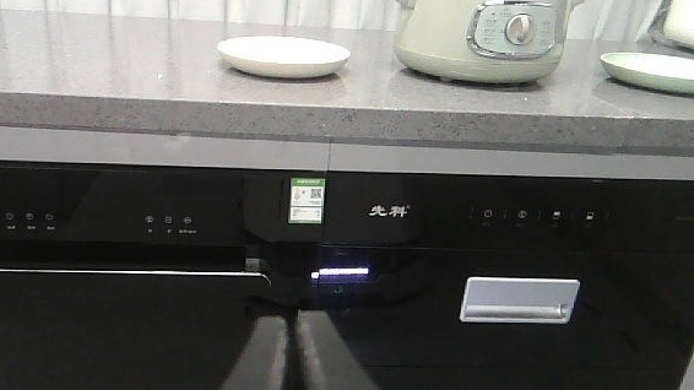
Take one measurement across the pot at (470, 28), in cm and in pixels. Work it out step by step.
Physical size ≈ 22.8 cm
Edges: (398, 25), (565, 34)
Apparent size = √((565 − 398)² + (34 − 25)²) = 167 px
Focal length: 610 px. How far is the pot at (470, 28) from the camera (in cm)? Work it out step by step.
Distance from the camera = focal length × physical size ÷ apparent size = 610 × 22.8 ÷ 167 = 83.3 cm
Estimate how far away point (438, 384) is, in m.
0.94
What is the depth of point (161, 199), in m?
0.78
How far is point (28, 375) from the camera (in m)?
0.88
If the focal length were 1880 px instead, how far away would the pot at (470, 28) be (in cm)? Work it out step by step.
Distance from the camera = focal length × physical size ÷ apparent size = 1880 × 22.8 ÷ 167 = 256.7 cm
